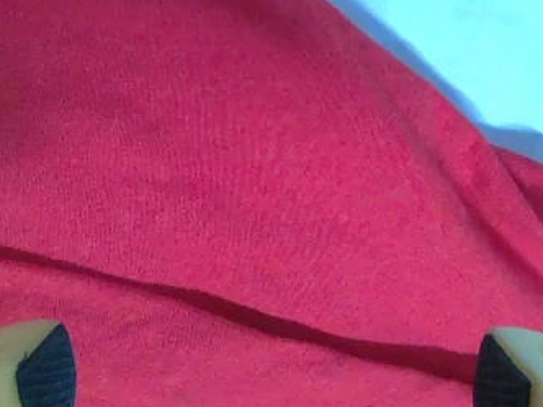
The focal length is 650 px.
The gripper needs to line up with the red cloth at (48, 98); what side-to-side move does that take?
4.6 cm to the left.

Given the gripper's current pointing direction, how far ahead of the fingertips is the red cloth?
About 4.9 cm.

